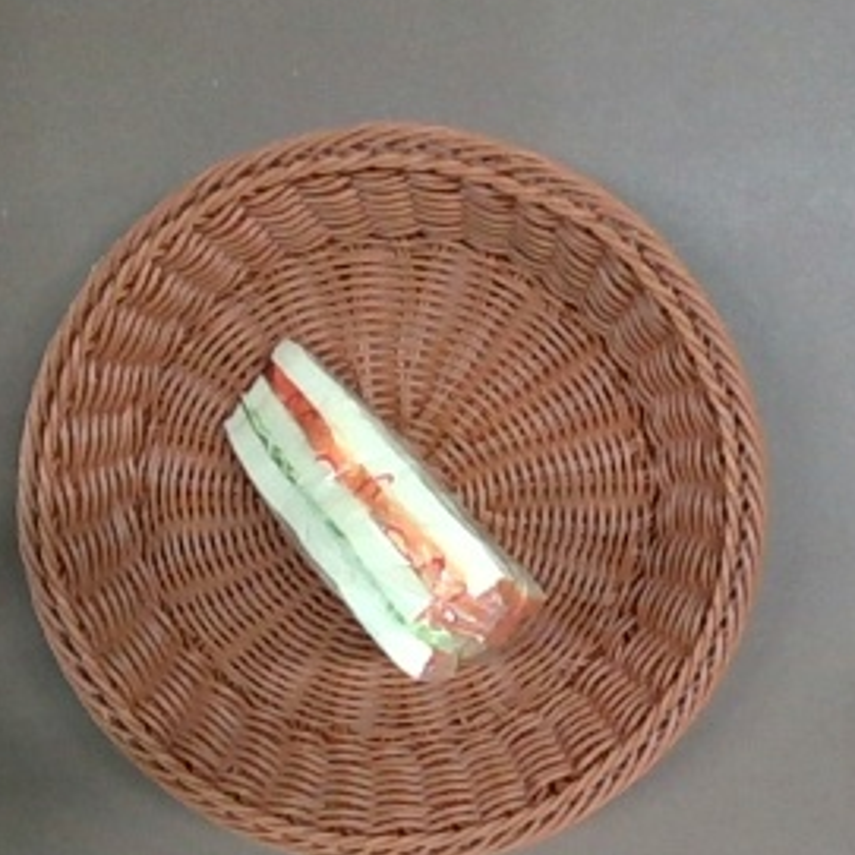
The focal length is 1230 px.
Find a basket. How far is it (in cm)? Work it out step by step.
Location: (156, 616)
Edge pixels: (38, 615), (747, 379)
Size in the image = sqrt((747 - 38)^2 + (615 - 379)^2) = 747 px
Real size ≈ 29.4 cm
Distance = focal length * real size / size in the image = 1230 * 29.4 / 747 = 48.4 cm
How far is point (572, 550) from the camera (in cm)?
52.5
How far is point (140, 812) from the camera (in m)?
0.561
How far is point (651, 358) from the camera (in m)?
0.492
